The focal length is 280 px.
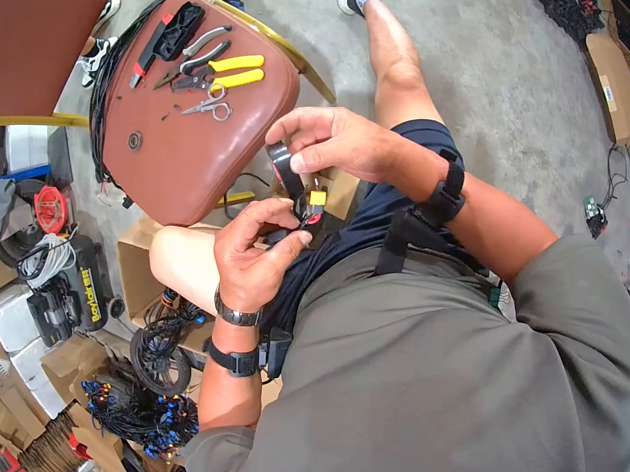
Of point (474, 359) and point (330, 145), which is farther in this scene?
point (330, 145)

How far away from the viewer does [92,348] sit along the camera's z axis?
3.834ft

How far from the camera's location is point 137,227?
74.5 cm

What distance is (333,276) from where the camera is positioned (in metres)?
0.377

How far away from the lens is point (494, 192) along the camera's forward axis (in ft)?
0.866

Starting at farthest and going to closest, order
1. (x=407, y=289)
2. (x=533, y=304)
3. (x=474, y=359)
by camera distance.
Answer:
1. (x=407, y=289)
2. (x=533, y=304)
3. (x=474, y=359)

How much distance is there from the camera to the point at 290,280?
47.1cm

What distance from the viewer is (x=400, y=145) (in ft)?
0.883

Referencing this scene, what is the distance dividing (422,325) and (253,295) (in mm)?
167

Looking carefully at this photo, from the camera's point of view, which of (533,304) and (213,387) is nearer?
(533,304)

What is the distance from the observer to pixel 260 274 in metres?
0.270

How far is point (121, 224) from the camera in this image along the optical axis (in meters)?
1.056

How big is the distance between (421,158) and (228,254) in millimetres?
216

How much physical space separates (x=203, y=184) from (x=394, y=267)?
0.320 meters

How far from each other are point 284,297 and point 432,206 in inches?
11.07

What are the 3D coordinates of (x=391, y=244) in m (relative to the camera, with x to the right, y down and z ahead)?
(0.098, 0.010, 0.351)

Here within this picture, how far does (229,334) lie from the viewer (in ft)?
0.983

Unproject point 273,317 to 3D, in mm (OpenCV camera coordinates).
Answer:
(-68, 136, 452)

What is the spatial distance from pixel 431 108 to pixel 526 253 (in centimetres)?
34.5

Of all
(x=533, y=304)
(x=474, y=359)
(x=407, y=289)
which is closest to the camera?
(x=474, y=359)

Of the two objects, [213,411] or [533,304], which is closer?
[533,304]

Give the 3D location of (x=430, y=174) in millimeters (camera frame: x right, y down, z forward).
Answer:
(119, -63, 268)

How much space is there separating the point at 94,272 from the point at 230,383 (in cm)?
124.3
